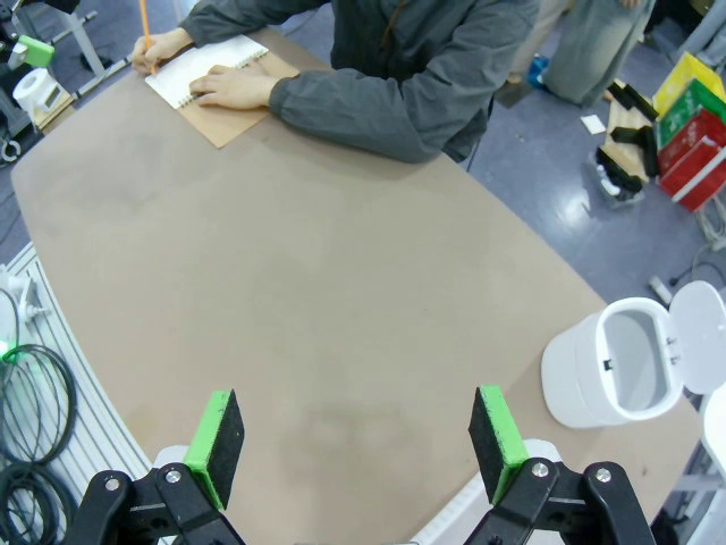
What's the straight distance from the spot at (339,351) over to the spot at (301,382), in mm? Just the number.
60
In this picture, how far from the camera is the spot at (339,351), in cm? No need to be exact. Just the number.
49
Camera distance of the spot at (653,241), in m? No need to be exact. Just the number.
1.64
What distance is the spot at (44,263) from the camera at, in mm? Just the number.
512
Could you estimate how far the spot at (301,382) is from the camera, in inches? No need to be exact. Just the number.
19
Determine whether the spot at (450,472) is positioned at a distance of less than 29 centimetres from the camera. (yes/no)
no
